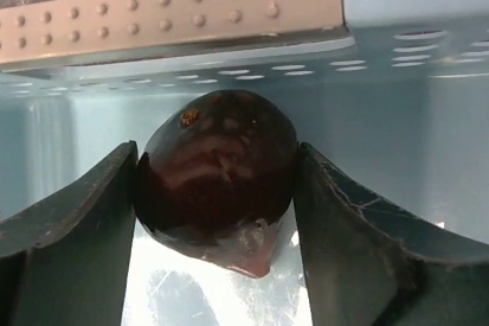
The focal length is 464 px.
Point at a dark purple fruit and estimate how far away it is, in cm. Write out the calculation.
Position in the image: (215, 172)
Endpoints: (191, 256), (246, 90)
Span in pixels = sqrt((246 - 191)^2 + (256 - 90)^2) = 175 px
Real span: about 4.9 cm
Depth = focal length * real span / span in pixels = 464 * 4.9 / 175 = 13.0 cm
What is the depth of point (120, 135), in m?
0.177
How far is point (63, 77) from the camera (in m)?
0.120
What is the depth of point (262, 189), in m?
0.123
